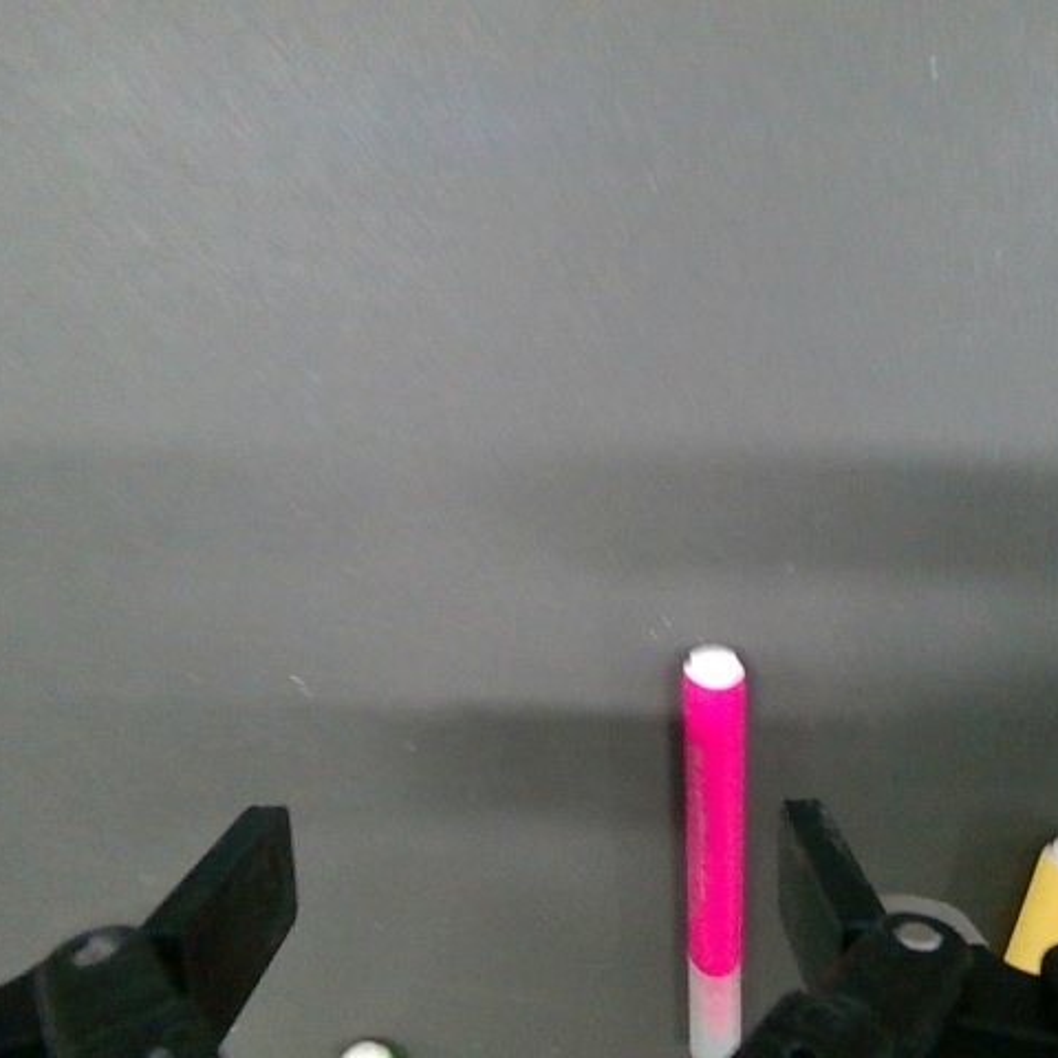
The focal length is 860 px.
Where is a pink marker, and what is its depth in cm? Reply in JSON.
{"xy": [715, 693], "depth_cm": 22.9}
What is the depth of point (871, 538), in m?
0.228
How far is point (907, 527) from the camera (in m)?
0.227
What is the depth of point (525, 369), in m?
0.216
